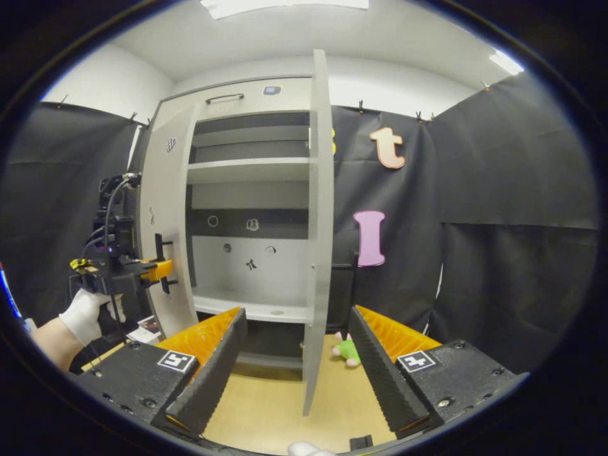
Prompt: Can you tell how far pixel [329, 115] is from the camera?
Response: That's 0.195m.

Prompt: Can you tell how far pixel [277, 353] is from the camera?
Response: That's 0.587m.

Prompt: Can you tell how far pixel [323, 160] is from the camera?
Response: That's 0.199m.

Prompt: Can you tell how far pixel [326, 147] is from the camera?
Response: That's 0.198m.

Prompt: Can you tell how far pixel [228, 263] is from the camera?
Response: That's 0.819m.

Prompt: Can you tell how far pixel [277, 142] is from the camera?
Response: That's 0.729m.

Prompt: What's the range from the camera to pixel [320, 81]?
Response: Pixel [320, 81] sits about 0.189m away.

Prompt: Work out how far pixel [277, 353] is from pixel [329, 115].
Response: The distance is about 0.763m.

